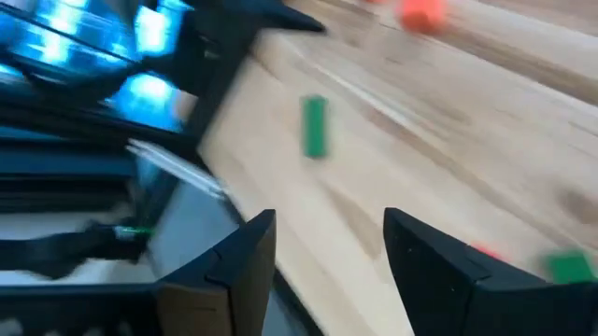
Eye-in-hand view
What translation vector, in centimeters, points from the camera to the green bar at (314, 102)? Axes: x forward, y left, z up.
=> 39.2, -1.2, 8.6
